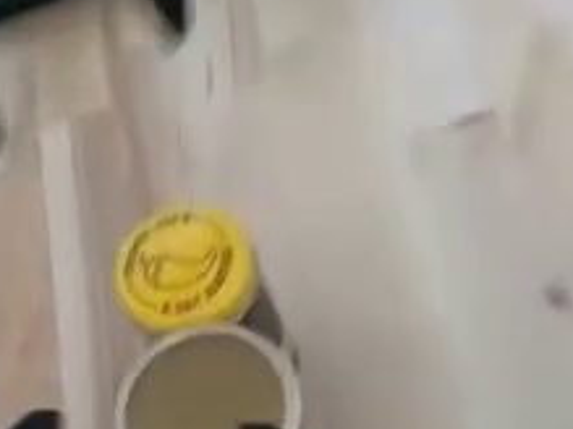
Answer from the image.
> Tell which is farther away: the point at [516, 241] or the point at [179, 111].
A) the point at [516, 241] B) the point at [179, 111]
B) the point at [179, 111]
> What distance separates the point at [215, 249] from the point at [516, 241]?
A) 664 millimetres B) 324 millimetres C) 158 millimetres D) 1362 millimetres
C) 158 millimetres
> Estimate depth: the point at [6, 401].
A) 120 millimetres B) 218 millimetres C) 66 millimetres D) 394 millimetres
D) 394 millimetres
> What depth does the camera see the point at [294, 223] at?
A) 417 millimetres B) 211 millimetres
A) 417 millimetres
